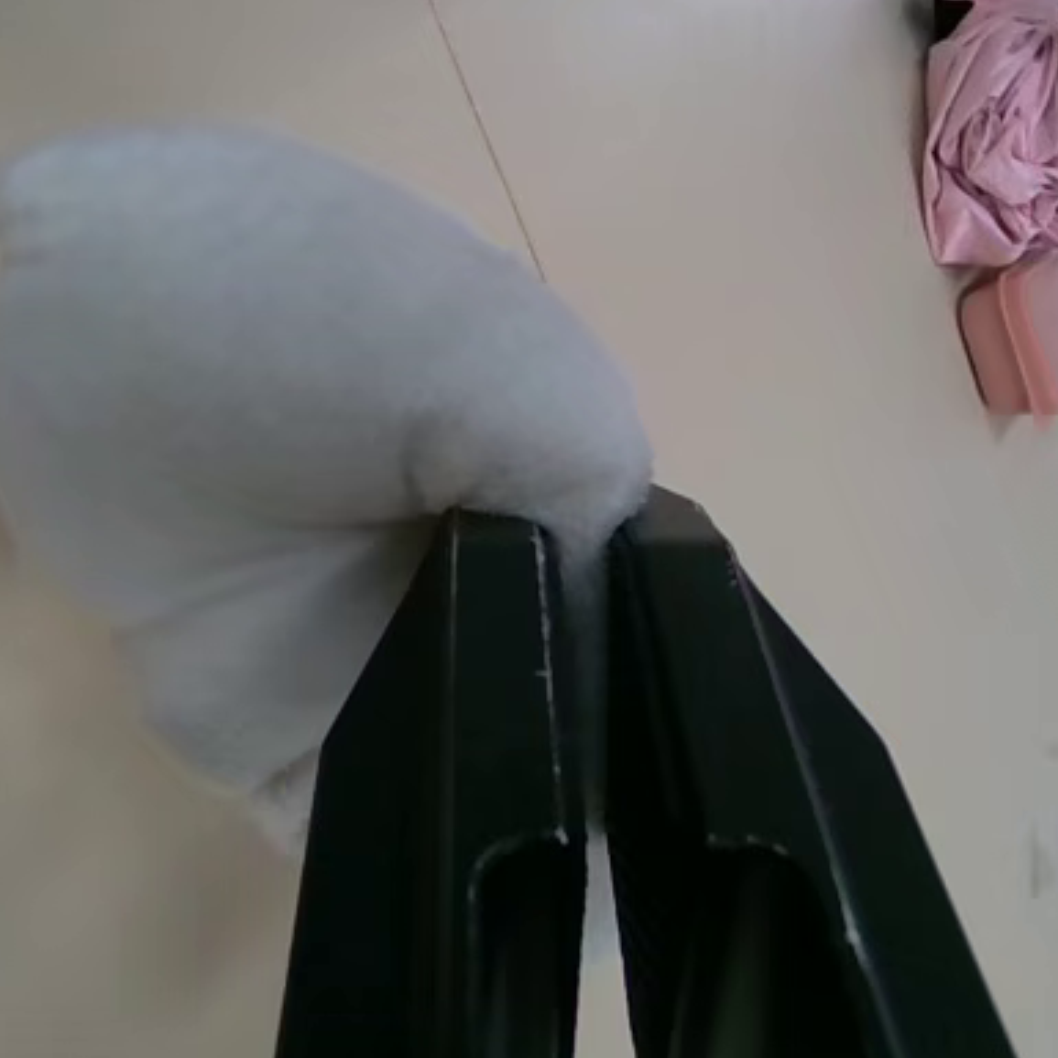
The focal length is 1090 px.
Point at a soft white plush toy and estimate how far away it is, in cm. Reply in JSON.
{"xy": [256, 361], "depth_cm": 8.6}
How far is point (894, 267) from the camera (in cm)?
37.6
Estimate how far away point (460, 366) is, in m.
0.084
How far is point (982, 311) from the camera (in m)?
0.414
